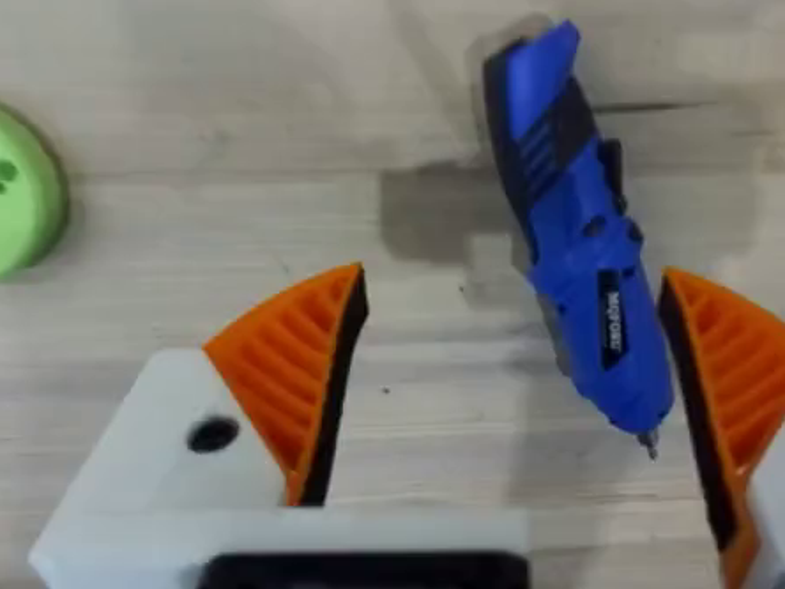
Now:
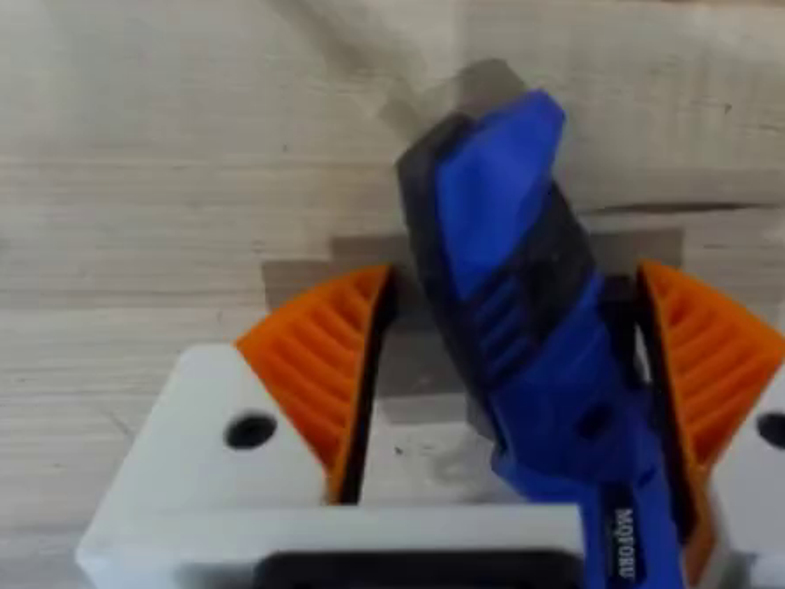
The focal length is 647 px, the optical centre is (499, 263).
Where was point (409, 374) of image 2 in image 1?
[469, 229]
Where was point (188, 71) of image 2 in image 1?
[342, 31]
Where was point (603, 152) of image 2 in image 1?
[585, 72]
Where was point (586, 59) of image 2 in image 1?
[569, 13]
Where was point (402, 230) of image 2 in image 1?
[463, 127]
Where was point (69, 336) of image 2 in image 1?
[261, 203]
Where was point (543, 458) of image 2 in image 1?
[554, 255]
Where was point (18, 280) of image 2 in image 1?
[235, 165]
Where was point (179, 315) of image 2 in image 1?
[327, 188]
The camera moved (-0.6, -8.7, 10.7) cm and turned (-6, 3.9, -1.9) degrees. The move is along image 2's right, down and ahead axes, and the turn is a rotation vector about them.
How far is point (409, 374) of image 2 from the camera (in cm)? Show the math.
Same point in image 1: (469, 229)
Lens distortion: small
With the camera's turn undone = (469, 229) rotated by (6, -3.9, 1.9) degrees = (426, 158)
Shift in y = 158 - 374 = -216 px
Pixels from centre = 158 - 263 = -105 px
Depth = (focal length · move down - pixels from centre · move ahead) / shift = (647 · (-8.7) - (-105) · 10.7) / (-216) = (-5628.9 - (-1123.5)) / (-216) = -4505.4 / (-216) = 20.9 cm
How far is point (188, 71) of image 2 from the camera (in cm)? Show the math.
Same point in image 1: (342, 31)
Lens distortion: small
With the camera's turn undone = (342, 31) rotated by (6, -3.9, 1.9) degrees = (296, -60)
Shift in y = -60 - 71 = -131 px
Pixels from centre = -60 - 263 = -323 px
Depth = (focal length · move down - pixels from centre · move ahead) / shift = (647 · (-8.7) - (-323) · 10.7) / (-131) = (-5628.9 - (-3456.1)) / (-131) = -2172.8 / (-131) = 16.6 cm
